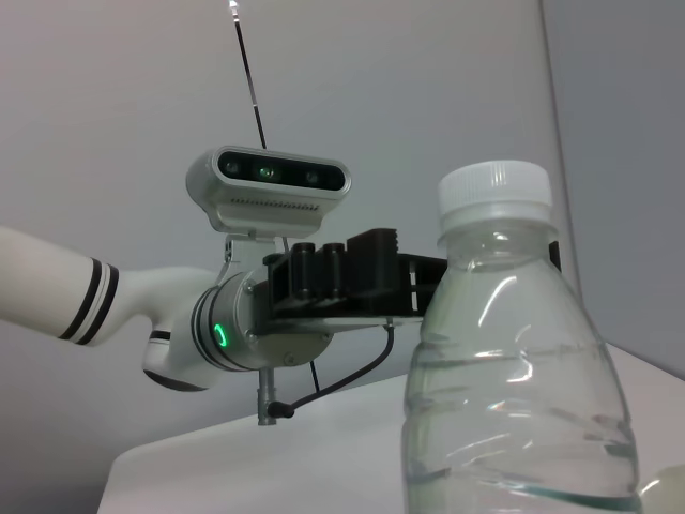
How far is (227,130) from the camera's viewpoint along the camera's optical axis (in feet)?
2.45

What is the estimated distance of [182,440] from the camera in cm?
72.9

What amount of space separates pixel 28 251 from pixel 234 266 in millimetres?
140

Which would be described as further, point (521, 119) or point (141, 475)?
point (521, 119)

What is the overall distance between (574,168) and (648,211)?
132 millimetres

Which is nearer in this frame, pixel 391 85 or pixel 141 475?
pixel 141 475

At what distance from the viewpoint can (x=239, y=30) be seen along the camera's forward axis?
733 mm

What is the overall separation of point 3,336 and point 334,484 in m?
0.41

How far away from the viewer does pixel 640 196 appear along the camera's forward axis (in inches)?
27.02

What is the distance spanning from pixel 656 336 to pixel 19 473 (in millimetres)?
740

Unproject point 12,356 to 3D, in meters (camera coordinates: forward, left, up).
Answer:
(0.735, 0.379, -0.109)

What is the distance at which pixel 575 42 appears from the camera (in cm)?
73.0

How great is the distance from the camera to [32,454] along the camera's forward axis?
759mm

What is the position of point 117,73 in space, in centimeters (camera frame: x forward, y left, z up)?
(71.4, 25.4, 20.2)

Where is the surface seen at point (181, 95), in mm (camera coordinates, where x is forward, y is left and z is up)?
(730, 188, 182)

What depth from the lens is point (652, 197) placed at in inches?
26.38

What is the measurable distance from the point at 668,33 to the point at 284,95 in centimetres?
40.0

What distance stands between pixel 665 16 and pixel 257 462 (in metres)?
0.57

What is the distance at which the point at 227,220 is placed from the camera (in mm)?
356

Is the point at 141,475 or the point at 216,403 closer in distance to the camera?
the point at 141,475

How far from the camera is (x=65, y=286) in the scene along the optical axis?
408 mm
